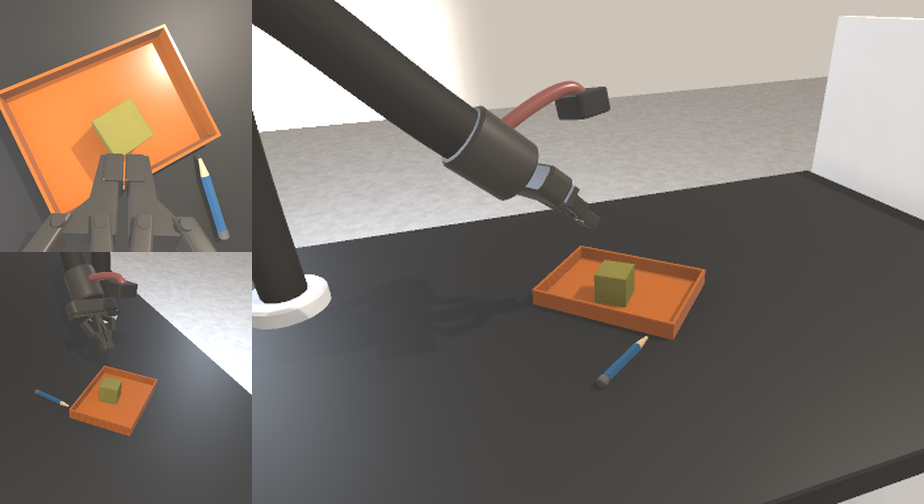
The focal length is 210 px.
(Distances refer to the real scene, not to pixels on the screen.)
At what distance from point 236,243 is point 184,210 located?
0.214 feet

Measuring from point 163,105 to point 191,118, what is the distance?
3.2 centimetres

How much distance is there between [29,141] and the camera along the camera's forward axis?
0.191 m

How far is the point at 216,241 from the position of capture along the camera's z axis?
0.696 feet

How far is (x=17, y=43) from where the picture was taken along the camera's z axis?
20.1cm

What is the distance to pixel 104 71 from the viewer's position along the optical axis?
0.208 metres

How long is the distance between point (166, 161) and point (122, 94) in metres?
0.077

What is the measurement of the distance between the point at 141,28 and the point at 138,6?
24 millimetres

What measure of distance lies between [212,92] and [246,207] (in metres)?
0.125

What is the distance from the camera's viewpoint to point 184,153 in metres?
0.196

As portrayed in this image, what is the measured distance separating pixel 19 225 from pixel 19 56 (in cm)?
15.3

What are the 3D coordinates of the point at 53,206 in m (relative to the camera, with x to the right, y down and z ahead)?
(-0.061, 0.067, 0.178)

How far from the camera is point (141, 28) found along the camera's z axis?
0.222 m

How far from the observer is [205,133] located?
8.60 inches

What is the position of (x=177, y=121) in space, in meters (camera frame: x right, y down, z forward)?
(0.052, -0.005, 0.215)

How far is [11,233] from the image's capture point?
0.606ft

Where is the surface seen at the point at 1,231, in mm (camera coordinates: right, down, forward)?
(-107, 91, 184)

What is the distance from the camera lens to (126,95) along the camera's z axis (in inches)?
8.24
